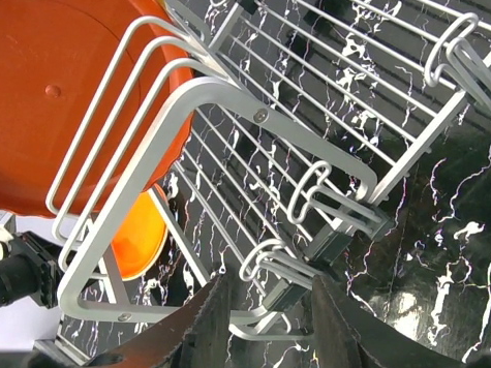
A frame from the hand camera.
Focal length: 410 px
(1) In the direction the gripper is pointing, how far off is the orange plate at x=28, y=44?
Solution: approximately 0.151 m
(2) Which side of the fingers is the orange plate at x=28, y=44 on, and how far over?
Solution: 0.141 m left
